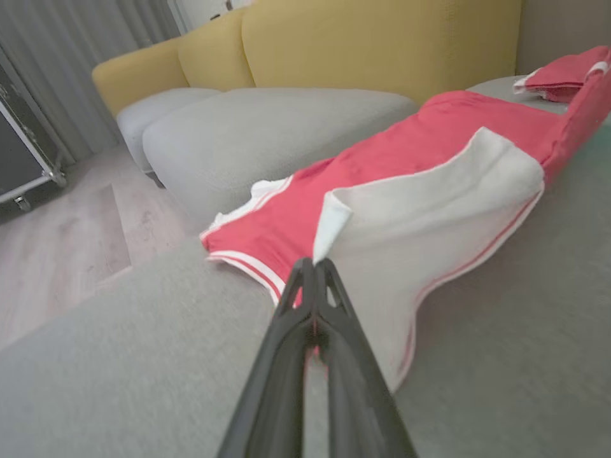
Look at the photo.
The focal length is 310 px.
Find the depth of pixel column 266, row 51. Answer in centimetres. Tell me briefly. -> From the lens, pixel column 266, row 51 is about 134.1 centimetres away.
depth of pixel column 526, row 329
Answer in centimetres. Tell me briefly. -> The range from the camera to pixel column 526, row 329 is 17.6 centimetres.
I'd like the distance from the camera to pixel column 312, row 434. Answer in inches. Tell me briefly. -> Relative to the camera, pixel column 312, row 434 sits at a depth of 6.1 inches.
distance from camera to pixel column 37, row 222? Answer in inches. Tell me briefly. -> The camera is separated from pixel column 37, row 222 by 70.8 inches.
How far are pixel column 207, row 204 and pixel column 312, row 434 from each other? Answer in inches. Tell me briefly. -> Pixel column 207, row 204 and pixel column 312, row 434 are 22.0 inches apart.
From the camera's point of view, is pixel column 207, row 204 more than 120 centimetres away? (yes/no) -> no
